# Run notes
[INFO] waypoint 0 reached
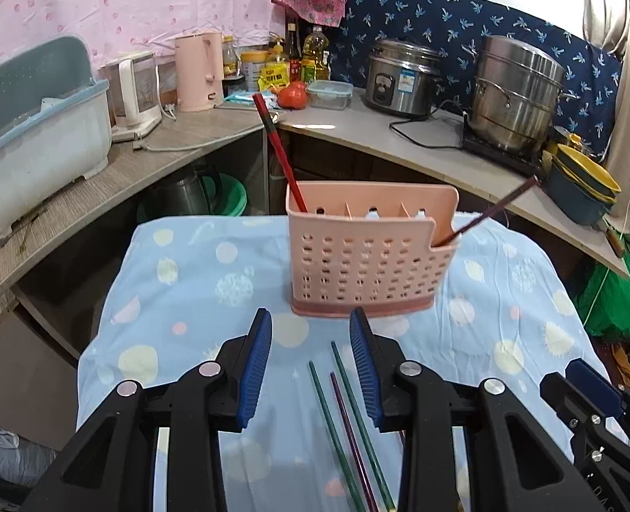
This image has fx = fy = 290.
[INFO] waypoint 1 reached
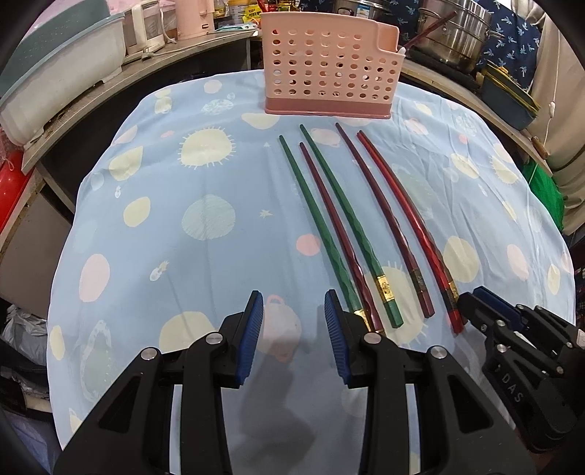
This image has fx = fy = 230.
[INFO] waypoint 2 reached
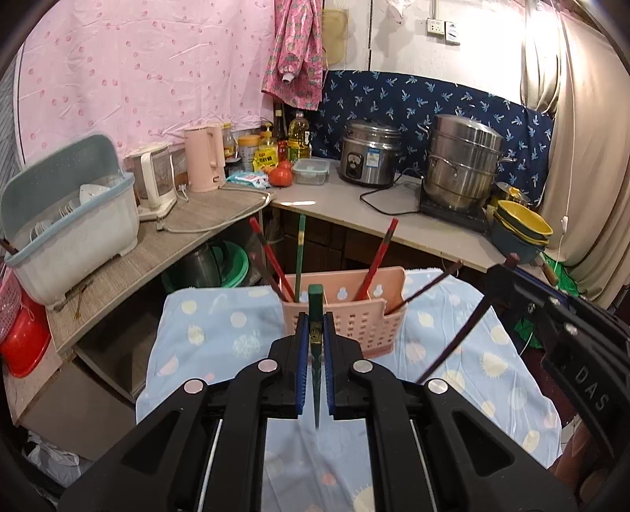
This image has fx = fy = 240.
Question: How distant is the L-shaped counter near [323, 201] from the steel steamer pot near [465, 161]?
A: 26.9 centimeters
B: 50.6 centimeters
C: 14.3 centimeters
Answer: B

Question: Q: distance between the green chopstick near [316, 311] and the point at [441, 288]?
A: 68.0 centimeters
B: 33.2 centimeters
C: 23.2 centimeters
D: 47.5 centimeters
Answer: D

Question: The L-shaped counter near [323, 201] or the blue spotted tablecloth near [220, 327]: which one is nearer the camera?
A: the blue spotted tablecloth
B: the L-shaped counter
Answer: A

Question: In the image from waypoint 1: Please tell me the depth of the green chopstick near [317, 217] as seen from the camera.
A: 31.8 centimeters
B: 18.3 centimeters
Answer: B

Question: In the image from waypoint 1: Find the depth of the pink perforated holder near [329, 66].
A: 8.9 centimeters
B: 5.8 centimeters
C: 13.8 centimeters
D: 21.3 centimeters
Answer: D

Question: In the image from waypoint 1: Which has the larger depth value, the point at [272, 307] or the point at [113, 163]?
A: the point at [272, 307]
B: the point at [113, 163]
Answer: B

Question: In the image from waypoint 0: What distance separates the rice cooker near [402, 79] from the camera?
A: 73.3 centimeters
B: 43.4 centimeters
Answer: A

